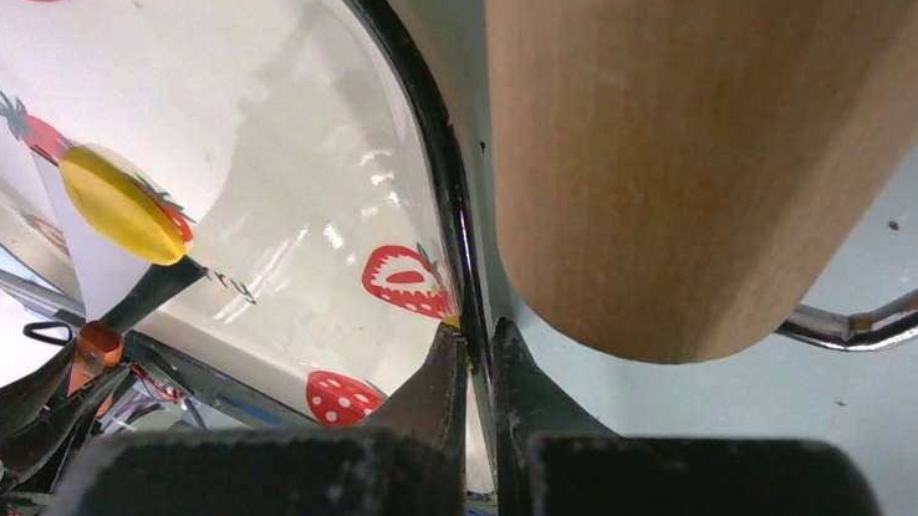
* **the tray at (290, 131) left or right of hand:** left
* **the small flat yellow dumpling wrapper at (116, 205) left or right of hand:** left
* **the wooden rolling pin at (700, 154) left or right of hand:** right
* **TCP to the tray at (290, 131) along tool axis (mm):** 26
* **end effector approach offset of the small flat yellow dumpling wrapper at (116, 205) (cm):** 6
